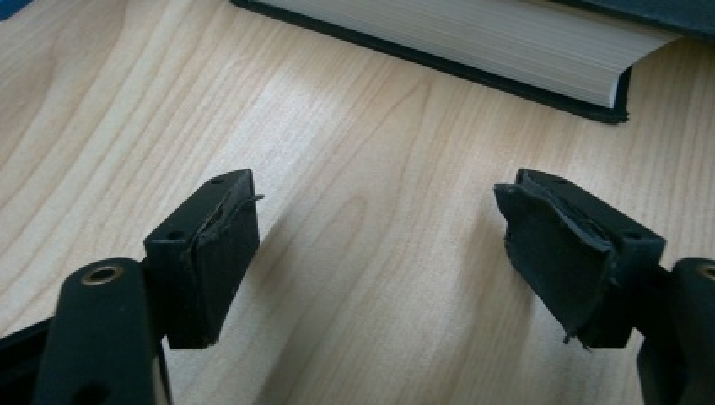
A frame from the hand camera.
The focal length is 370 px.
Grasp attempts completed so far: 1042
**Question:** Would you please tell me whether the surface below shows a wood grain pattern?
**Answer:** Yes, the surface shows a wood grain pattern.

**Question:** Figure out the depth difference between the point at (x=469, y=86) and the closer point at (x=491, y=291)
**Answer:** ~1.0 in

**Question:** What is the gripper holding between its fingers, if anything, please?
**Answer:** Nothing at all

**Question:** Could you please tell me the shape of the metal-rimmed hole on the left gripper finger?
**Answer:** The metal-rimmed hole is round.

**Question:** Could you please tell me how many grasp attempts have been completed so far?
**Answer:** 1042 grasp attempts

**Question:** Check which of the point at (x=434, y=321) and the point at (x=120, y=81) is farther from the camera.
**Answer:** the point at (x=120, y=81)

